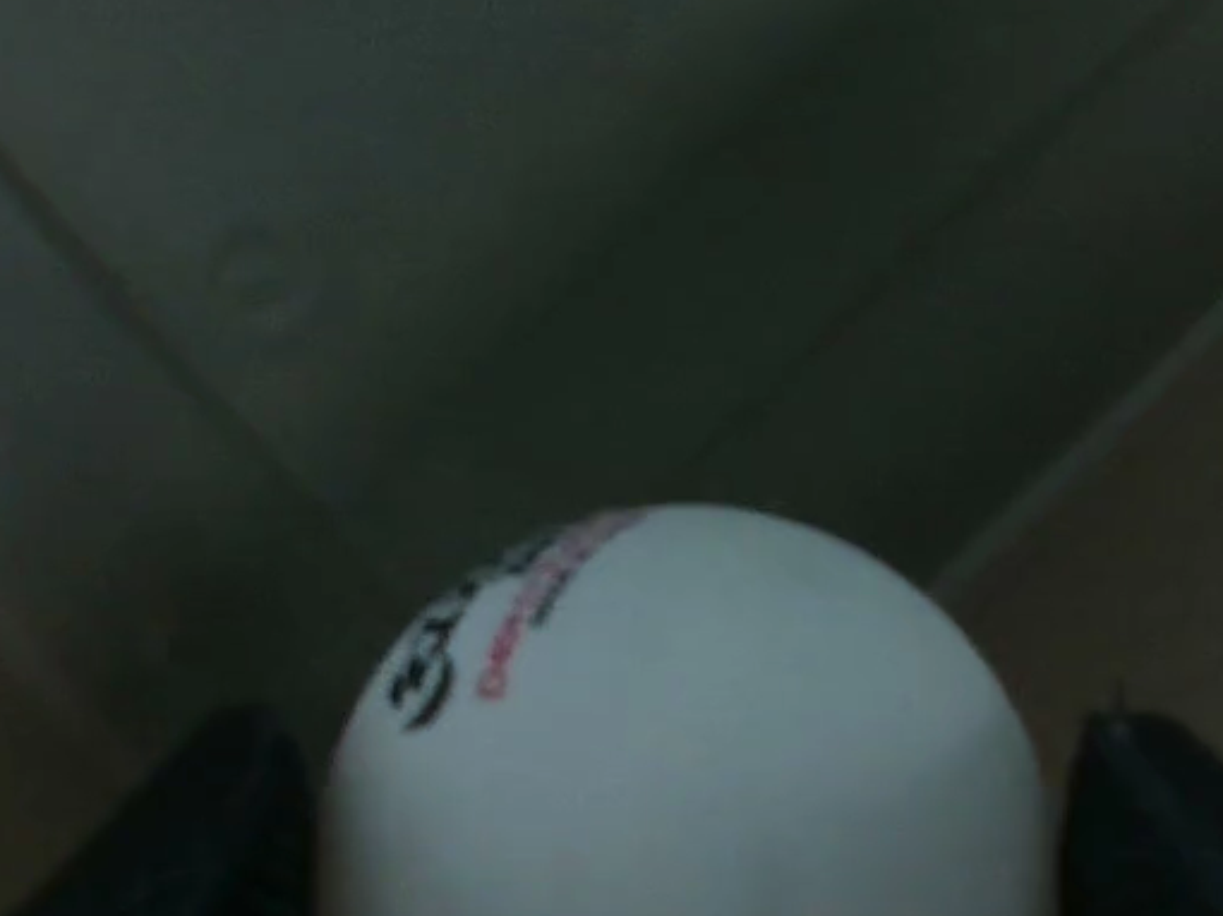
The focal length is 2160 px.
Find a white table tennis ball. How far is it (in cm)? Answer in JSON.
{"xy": [687, 898], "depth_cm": 10.2}
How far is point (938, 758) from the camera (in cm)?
11.0
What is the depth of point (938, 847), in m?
0.107
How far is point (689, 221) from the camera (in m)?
0.261
